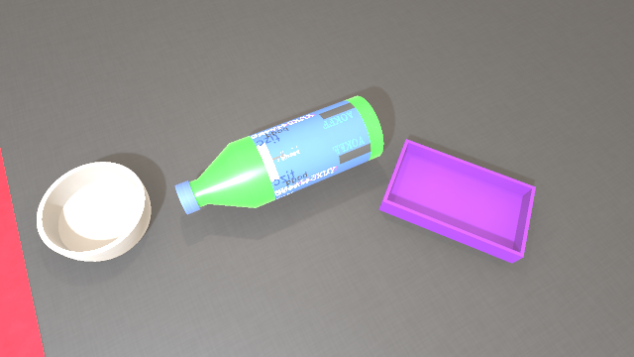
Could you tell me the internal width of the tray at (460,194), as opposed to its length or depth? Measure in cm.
7.5
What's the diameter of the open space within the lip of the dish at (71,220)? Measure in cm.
8.7
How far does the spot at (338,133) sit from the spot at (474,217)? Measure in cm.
17.1
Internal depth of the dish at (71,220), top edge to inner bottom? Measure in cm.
2.3
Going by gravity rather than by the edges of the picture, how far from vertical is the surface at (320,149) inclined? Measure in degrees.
55
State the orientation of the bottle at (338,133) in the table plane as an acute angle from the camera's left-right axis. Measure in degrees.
26
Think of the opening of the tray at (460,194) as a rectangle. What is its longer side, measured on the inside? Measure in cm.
13.6
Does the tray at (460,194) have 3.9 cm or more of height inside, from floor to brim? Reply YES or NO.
NO.
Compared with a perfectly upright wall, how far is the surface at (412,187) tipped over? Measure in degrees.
90
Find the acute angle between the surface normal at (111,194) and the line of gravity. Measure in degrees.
0
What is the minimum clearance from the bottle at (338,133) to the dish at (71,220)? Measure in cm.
3.1
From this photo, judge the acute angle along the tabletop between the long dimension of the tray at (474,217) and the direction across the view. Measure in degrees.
23
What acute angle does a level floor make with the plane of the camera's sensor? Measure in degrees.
27
